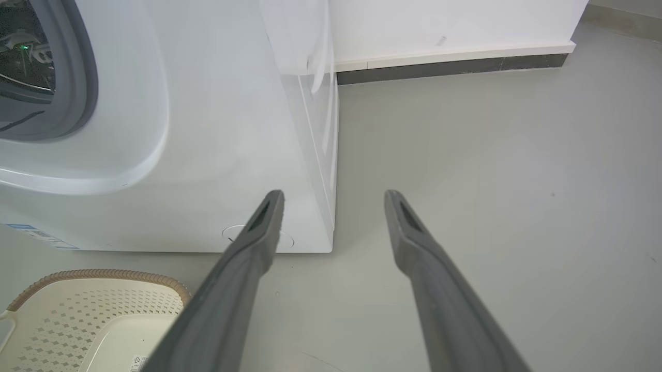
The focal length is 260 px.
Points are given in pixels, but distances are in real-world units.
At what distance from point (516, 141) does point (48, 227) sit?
966 millimetres

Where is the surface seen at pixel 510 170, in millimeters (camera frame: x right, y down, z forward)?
(386, -28, 535)

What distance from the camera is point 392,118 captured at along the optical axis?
695 millimetres

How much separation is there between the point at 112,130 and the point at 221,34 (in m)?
0.197

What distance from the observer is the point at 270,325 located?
1.354 ft

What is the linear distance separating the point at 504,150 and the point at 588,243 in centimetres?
24.1

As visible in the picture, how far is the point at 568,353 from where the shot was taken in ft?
1.091

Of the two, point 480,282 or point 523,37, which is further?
point 523,37

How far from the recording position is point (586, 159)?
520 millimetres

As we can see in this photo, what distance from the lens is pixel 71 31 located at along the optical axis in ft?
0.597

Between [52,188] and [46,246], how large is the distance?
1.296ft

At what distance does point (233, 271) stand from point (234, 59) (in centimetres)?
16.2

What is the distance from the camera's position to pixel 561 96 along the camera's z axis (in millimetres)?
650

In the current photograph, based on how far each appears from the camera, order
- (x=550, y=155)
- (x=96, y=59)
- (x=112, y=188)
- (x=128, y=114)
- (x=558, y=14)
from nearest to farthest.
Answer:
1. (x=96, y=59)
2. (x=128, y=114)
3. (x=112, y=188)
4. (x=550, y=155)
5. (x=558, y=14)

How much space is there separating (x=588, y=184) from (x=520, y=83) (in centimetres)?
36.2

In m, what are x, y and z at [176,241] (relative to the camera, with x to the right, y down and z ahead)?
(-0.269, 0.101, 0.440)

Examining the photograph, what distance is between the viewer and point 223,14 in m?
0.157

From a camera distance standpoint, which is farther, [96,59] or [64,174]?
[64,174]

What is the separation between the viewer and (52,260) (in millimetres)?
540

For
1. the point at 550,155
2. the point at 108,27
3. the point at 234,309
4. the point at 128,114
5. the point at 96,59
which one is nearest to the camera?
the point at 234,309

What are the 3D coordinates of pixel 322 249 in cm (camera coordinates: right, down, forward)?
(-1.2, 11.5, 44.0)

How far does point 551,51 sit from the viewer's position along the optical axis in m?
0.686

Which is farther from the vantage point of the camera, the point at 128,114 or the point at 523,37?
the point at 523,37
